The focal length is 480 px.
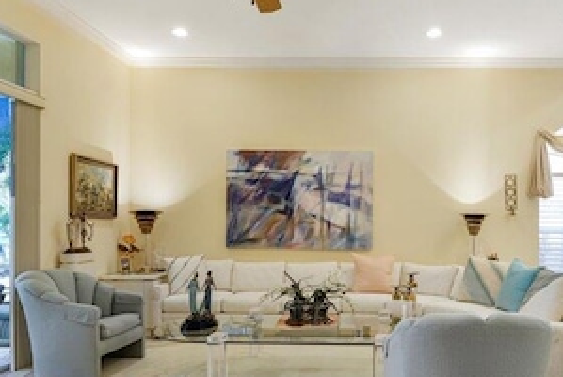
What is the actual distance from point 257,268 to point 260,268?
45mm

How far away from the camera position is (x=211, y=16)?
16.2 feet

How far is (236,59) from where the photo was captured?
619 centimetres

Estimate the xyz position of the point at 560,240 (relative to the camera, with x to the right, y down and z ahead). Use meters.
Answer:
(3.51, 0.65, 5.43)

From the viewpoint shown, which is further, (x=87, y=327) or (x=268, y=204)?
(x=268, y=204)

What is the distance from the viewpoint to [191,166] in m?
6.33

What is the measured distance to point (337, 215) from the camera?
19.3 ft

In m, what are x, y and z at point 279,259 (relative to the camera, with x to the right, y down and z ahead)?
(0.03, 0.90, 6.02)

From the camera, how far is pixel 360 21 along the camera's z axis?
4.80 m

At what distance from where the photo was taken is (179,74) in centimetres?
641

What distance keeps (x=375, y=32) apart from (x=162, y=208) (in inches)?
133

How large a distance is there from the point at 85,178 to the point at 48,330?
1.81m

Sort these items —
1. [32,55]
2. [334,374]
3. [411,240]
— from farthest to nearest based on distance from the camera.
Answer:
[411,240] → [32,55] → [334,374]

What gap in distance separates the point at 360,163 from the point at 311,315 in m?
2.58

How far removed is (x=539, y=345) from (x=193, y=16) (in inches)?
170

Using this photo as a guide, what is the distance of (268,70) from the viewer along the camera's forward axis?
622cm

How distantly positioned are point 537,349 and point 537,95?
451 centimetres

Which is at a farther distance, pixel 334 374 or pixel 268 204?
pixel 268 204

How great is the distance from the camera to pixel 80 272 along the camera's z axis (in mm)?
4869

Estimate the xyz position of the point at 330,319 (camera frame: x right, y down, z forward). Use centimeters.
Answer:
(43, 108, 382)

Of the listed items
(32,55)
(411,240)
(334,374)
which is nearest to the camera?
(334,374)

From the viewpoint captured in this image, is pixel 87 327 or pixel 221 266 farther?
pixel 221 266

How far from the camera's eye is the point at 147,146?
645 cm
